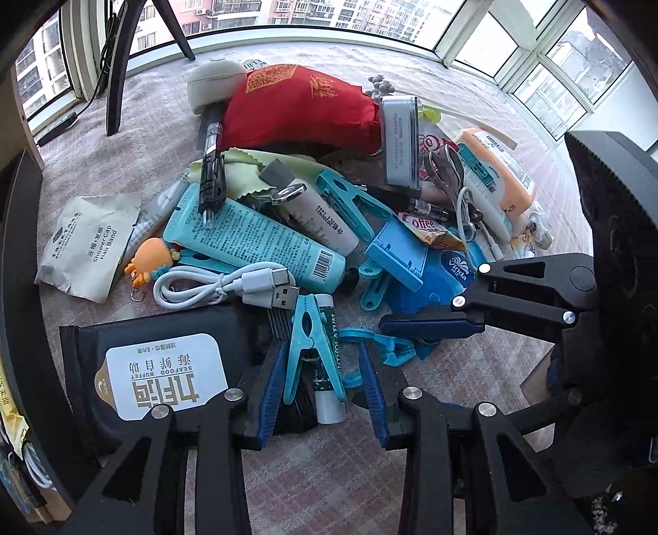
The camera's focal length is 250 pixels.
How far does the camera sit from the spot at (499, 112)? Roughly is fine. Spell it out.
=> nineteen inches
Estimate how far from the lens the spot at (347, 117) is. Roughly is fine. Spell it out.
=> five inches
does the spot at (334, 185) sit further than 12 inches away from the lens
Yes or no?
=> no
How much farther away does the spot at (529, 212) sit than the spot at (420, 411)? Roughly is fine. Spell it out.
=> eight inches
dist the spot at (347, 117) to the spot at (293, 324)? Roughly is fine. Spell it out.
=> five inches
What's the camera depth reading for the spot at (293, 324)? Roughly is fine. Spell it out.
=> five inches
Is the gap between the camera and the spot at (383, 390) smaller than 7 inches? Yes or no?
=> yes
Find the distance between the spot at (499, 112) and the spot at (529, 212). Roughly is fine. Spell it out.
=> nineteen inches
